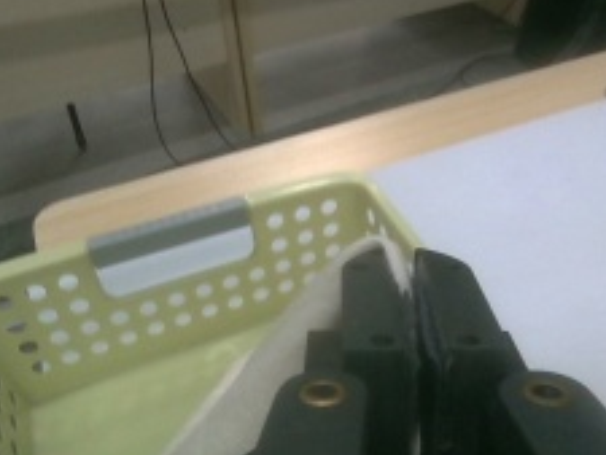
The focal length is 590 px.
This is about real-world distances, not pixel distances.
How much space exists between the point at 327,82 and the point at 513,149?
5.001 feet

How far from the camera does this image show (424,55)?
2044 mm

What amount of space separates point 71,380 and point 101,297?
55 millimetres

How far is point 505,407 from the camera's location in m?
0.066

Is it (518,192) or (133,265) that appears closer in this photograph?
(133,265)

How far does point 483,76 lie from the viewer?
6.282 ft

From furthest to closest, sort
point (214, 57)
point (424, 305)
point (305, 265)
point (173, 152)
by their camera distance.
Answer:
point (173, 152)
point (214, 57)
point (305, 265)
point (424, 305)

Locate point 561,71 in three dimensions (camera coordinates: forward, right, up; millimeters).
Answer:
(597, 268, 162)

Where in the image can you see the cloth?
(238, 399)

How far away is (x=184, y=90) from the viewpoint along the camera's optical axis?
186.4 centimetres

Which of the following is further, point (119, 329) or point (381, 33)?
point (381, 33)

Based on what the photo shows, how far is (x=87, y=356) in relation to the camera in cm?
31.0

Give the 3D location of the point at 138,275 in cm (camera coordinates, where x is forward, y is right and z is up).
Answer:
(31.1, -8.5, -2.6)

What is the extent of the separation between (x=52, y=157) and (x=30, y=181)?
0.107 metres

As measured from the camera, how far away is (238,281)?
0.321m

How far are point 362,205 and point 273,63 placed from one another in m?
1.798

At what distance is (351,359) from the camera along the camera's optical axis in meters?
0.077

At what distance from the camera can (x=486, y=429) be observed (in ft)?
0.240
